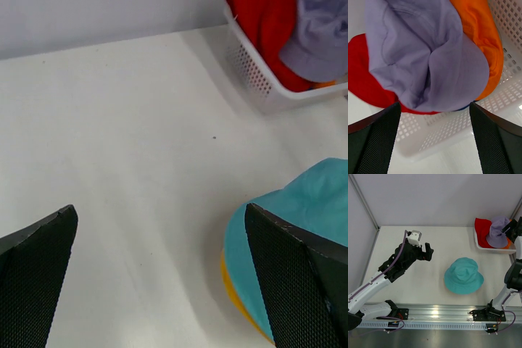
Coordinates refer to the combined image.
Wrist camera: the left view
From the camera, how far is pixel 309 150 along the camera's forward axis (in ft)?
1.952

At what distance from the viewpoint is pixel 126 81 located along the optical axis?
578mm

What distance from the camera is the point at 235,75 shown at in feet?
2.127

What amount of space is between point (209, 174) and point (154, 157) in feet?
0.340

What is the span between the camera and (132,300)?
40.1 cm

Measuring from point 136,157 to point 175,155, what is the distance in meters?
0.071

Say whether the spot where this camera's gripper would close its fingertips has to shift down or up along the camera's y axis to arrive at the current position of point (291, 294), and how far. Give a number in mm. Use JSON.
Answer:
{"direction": "down", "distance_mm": 22}

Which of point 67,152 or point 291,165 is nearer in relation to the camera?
point 67,152

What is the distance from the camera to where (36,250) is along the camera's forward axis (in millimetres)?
99

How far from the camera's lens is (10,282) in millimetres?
82

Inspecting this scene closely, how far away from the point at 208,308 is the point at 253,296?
0.378 ft

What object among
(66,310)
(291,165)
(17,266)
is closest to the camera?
(17,266)

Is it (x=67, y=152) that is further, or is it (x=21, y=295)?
(x=67, y=152)

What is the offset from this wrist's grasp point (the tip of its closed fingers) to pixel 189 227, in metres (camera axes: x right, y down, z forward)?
(0.033, 0.069, 0.318)

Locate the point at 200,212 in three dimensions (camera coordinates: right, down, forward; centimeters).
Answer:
(4.5, 6.5, 48.3)

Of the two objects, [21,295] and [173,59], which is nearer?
[21,295]

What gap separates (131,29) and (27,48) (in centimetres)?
22.7

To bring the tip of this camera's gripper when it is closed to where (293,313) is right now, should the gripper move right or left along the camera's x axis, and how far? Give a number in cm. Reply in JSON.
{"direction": "right", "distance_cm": 4.8}

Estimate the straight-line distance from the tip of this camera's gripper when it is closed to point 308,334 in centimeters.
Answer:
8.5

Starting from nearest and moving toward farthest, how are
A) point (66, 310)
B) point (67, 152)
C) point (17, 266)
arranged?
point (17, 266), point (66, 310), point (67, 152)

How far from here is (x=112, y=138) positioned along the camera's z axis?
0.512m

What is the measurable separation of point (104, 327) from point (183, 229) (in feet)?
0.601

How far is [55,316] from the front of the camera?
37.2 centimetres

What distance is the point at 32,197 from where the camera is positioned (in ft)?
1.428

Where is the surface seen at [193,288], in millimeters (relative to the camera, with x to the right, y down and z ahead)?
(30, 173, 426)

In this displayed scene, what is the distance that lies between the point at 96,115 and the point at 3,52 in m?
0.229

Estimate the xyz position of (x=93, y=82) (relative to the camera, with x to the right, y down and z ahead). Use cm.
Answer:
(-16.1, -18.1, 55.8)
